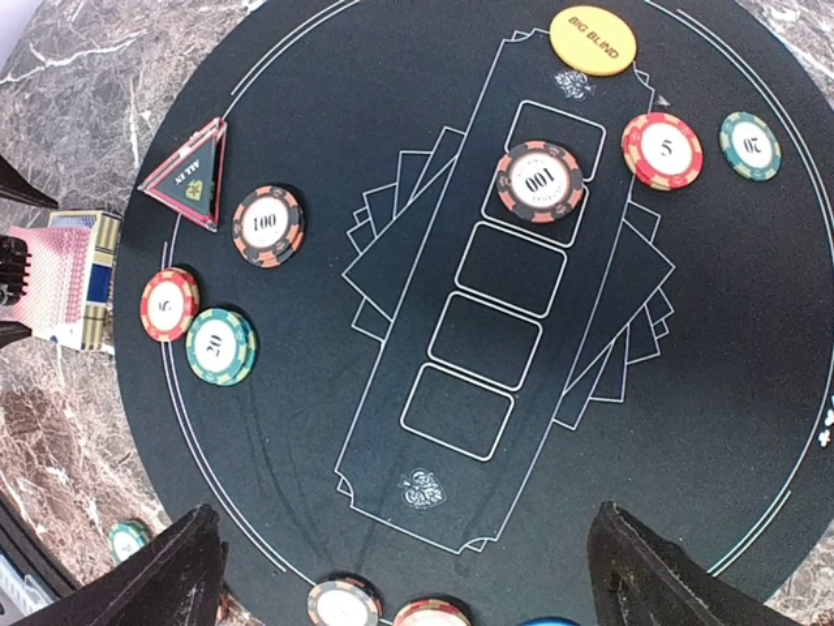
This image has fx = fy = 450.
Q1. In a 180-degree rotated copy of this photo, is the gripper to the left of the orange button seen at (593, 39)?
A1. no

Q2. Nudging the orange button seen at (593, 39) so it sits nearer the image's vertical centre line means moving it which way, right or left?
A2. left

